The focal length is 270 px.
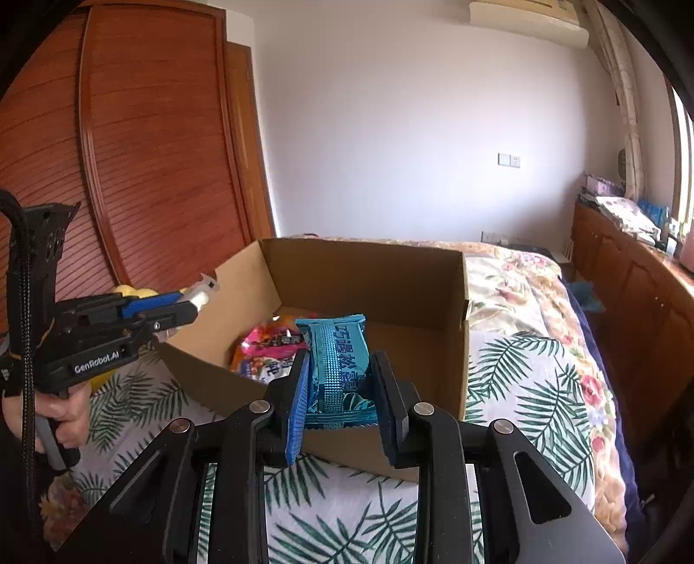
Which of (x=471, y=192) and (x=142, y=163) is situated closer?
(x=142, y=163)

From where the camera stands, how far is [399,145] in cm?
166.6

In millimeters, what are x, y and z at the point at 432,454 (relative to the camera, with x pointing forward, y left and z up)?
(57, -24, -44)

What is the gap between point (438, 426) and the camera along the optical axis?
68 millimetres

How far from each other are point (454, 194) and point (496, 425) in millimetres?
1949

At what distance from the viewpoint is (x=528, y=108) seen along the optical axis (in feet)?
3.76

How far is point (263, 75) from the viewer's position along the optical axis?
1.64 m

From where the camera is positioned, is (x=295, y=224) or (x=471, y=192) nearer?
(x=471, y=192)

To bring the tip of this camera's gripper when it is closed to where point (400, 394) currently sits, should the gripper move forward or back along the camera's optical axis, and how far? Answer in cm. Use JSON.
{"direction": "back", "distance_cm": 4.3}

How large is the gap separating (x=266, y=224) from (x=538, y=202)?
220.9 cm

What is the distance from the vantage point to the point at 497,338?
0.32 meters

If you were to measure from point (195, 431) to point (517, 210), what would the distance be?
2.09 meters

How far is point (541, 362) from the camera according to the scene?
0.27 meters

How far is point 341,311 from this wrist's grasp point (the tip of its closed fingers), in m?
0.28

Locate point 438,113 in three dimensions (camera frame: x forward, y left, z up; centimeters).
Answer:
(144.1, -66.6, 117.7)

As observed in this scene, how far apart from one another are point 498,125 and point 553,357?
5.758ft

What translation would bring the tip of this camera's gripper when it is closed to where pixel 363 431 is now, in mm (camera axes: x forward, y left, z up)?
(22, -13, -55)

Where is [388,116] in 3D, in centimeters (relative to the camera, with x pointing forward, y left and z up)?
(157.1, -34.0, 120.1)

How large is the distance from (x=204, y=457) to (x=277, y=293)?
387 millimetres

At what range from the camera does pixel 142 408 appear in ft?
0.87

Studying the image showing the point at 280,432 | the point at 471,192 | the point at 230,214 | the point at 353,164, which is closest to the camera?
the point at 280,432

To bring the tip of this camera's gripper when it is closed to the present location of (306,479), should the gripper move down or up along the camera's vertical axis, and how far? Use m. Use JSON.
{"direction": "down", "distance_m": 0.142}

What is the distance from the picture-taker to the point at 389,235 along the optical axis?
2.07 meters

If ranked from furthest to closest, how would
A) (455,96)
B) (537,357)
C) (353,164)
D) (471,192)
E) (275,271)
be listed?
(353,164) → (471,192) → (455,96) → (275,271) → (537,357)

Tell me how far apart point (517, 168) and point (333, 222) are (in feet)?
4.99

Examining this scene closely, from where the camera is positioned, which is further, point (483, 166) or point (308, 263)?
point (483, 166)

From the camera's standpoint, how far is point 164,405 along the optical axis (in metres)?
0.27
